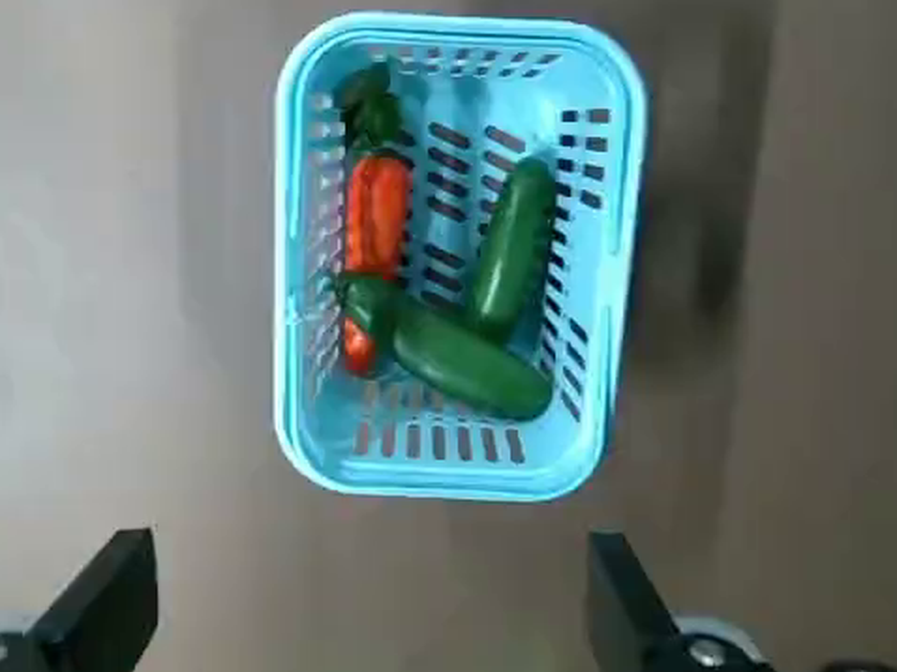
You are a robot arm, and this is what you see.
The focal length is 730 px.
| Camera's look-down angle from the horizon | 73° |
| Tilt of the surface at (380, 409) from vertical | 5° |
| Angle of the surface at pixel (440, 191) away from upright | 90° |
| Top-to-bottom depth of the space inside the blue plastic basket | 15.3 centimeters |
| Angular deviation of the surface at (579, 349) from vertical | 4° |
